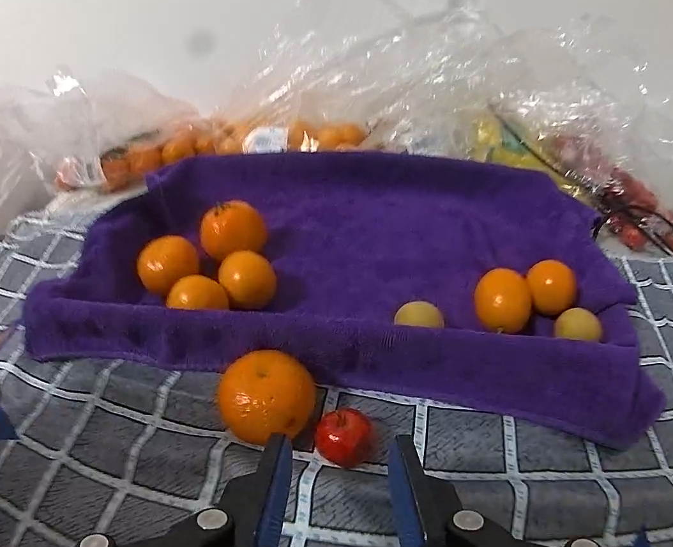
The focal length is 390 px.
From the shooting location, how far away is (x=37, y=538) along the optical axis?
10.8 centimetres

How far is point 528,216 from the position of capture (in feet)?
0.937

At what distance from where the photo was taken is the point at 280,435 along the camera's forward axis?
0.349ft

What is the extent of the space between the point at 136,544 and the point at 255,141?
1.289ft

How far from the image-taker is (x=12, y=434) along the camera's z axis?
15.1cm

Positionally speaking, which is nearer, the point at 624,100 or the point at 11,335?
the point at 11,335

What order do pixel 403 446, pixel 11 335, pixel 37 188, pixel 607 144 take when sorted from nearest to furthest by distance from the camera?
pixel 403 446 → pixel 11 335 → pixel 607 144 → pixel 37 188

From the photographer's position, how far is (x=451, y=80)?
345mm

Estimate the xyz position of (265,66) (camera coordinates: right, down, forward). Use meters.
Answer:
(-0.074, -0.226, 0.378)

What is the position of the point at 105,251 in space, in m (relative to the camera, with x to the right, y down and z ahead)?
(-0.155, -0.021, 0.234)

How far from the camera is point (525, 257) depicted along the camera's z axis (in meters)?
0.254

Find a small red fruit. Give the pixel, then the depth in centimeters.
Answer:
[344,436], 14.6 centimeters

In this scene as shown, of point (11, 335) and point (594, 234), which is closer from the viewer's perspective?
point (11, 335)

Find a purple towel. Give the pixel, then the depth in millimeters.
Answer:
[371, 231], 287 millimeters

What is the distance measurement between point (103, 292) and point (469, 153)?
313mm

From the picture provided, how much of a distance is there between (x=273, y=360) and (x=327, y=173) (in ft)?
0.701

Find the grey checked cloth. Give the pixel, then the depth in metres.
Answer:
(89, 475), 0.141 metres

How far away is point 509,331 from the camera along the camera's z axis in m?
0.190

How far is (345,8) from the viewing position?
1.086 ft

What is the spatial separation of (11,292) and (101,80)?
0.723 ft
